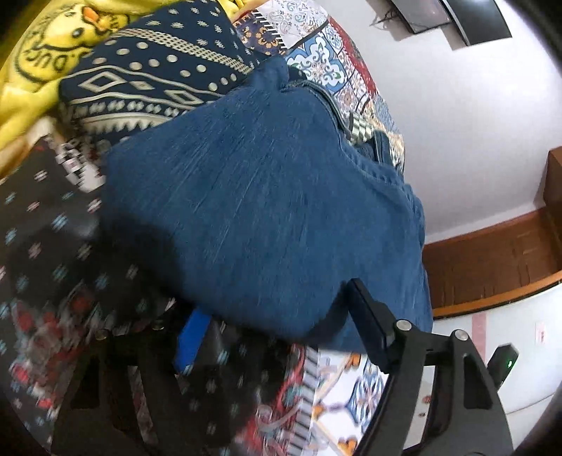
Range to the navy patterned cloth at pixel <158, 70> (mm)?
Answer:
About 96 mm
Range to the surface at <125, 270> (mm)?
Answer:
About 78 mm
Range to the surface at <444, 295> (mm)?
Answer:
About 1466 mm
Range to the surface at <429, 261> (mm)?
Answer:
About 1778 mm
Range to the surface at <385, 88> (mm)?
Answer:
About 1009 mm
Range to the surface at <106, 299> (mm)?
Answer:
About 67 mm
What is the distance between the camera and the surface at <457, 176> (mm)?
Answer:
About 1291 mm
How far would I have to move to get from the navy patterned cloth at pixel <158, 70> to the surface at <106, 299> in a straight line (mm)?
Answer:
About 137 mm
